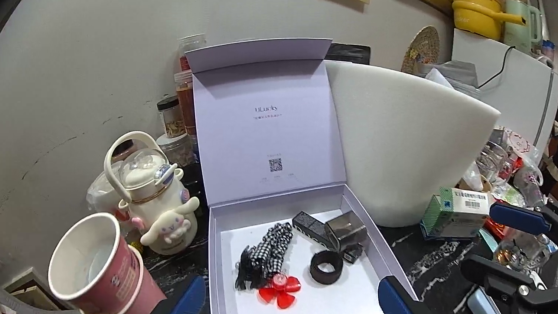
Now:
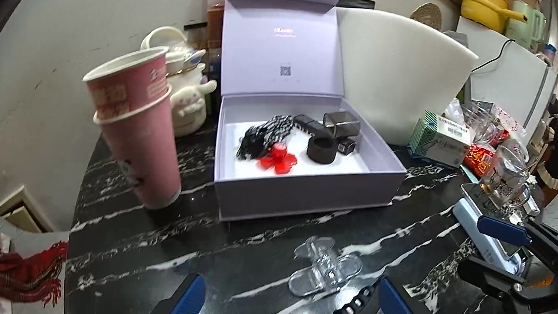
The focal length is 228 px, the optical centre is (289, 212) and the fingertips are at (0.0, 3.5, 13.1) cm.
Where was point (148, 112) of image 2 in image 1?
[127, 312]
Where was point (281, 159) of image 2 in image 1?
[282, 292]
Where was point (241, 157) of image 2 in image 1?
[240, 287]
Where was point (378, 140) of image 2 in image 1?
[387, 250]
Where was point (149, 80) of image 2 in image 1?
[114, 288]
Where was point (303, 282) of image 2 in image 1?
out of view
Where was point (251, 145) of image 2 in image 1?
[250, 273]
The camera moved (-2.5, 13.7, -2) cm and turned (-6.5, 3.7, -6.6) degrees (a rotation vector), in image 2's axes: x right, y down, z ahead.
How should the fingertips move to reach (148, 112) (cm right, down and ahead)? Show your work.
Same point in image 1: (127, 312)
Lens distortion: too large to triangulate
Depth by eye ≈ 15.7 cm
Right of the camera ≈ -12.3 cm
Down from the camera ≈ -8.7 cm
Offset = (right, down, depth) − fingertips = (-12.3, -8.7, 15.7) − (0.0, 3.5, 13.1) = (-12.3, -12.2, 2.6) cm
Between the fingers? no
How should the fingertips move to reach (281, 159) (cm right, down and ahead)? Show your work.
Same point in image 1: (282, 292)
Lens distortion: small
With the camera's turn undone = (282, 292) rotated by (6.5, -3.7, 6.6) degrees = (260, 262)
Shift in y = 262 − 159 = 103 px
Pixels from centre = 262 − 212 = 50 px
Depth = (focal length × move down − pixels from centre × move ahead) ÷ shift = (228 × 13.7 − 50 × (-2)) ÷ 103 = (3123.6 − (-100)) ÷ 103 = 3223.6 ÷ 103 = 31.3 cm
Right of the camera = (x − centre x) × depth ÷ focal length = (281 − 289) × 31.3 ÷ 228 = -1.1 cm
Down from the camera = (y − centre y) × depth ÷ focal length = (159 − 212) × 31.3 ÷ 228 = -7.3 cm
Offset = (right, down, depth) − fingertips = (-1.1, -7.3, 31.3) − (0.0, 3.5, 13.1) = (-1.1, -10.8, 18.2) cm
Between the fingers? no
